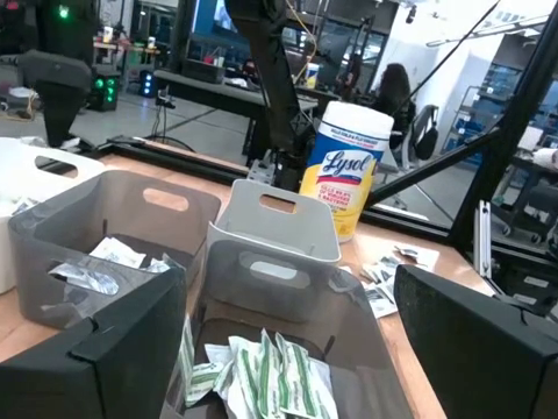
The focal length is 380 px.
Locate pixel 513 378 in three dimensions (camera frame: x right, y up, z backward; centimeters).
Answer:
(4.0, -2.9, -6.7)

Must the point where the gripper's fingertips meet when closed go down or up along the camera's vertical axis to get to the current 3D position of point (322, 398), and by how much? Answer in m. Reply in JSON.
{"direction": "down", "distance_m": 0.132}

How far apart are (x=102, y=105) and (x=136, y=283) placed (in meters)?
4.32

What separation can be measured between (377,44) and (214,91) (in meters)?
3.44

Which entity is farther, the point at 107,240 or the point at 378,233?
the point at 378,233

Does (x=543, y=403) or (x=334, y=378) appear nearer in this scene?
(x=543, y=403)

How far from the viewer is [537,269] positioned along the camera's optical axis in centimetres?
79.5

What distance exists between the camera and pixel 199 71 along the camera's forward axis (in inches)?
52.52

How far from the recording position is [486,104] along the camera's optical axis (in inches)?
163.02

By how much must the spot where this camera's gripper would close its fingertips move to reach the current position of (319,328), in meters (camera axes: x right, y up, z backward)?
(0.037, -0.100, -0.271)

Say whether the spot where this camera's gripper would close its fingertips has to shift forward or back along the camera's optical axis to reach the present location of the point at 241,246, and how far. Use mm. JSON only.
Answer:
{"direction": "forward", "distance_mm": 247}

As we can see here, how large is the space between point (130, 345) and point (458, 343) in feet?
0.22

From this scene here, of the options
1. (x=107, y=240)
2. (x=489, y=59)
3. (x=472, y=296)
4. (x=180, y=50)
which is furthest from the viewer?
(x=489, y=59)

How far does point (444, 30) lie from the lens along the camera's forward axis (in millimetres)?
4091

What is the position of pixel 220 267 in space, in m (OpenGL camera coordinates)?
(-0.059, -0.057, -0.370)

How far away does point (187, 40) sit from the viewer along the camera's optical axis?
126.0 cm

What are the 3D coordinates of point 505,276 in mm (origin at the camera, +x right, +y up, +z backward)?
(465, -138, -804)

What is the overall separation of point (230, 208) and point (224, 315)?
17.9cm

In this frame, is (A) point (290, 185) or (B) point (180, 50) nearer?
(A) point (290, 185)

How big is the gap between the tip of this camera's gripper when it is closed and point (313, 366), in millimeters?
260

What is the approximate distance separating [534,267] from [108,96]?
4.23m

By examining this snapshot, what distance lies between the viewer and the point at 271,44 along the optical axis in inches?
22.47

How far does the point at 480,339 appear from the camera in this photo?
0.242 ft

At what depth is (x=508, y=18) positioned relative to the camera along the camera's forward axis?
12.717 feet

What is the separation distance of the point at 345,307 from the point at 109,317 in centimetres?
31.7

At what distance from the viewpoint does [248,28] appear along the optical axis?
542 millimetres

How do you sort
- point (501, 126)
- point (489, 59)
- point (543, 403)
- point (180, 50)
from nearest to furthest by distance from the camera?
point (543, 403)
point (501, 126)
point (180, 50)
point (489, 59)
